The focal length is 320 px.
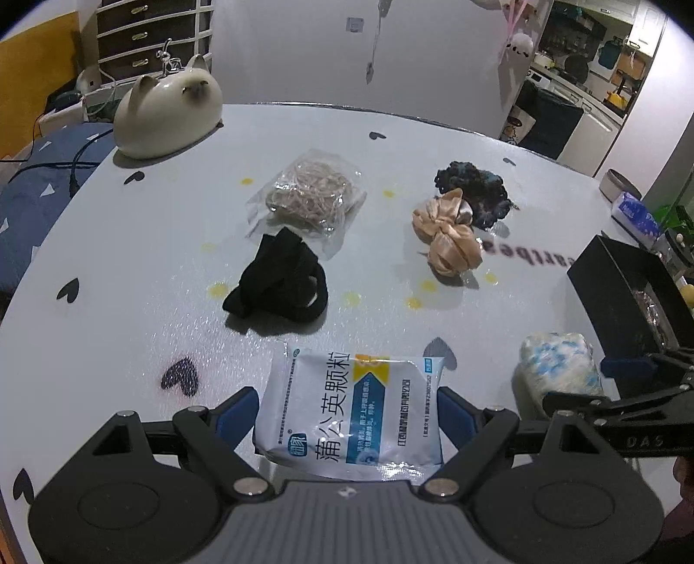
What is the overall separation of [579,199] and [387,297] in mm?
530

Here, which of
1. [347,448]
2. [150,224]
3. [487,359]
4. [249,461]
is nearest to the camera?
[347,448]

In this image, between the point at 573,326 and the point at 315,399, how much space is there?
0.997ft

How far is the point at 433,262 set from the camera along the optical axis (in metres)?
0.292

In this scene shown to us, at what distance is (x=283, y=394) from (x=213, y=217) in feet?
0.749

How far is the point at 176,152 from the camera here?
14.20 inches

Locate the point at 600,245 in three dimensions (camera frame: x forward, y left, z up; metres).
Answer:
(0.280, -0.292, 0.082)

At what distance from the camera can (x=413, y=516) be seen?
5.1cm

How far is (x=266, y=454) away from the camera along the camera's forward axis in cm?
13.4

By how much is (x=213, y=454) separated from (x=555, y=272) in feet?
1.329

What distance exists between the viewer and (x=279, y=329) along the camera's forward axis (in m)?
0.240

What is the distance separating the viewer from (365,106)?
1014 mm

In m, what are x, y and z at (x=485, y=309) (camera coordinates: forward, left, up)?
(0.284, -0.130, 0.007)

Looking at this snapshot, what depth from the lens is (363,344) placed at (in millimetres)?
243

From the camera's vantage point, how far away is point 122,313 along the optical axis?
0.729ft

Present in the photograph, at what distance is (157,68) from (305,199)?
0.843 metres

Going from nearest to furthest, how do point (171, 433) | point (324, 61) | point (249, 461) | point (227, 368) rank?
point (171, 433), point (249, 461), point (227, 368), point (324, 61)

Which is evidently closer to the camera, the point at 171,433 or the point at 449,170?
the point at 171,433

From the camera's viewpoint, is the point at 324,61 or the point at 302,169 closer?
the point at 302,169

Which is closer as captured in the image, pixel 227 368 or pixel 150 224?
pixel 227 368

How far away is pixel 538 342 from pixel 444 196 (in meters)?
0.176

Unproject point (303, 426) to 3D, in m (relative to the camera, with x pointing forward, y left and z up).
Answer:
(0.137, 0.019, -0.049)

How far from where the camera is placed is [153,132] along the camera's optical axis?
314 millimetres
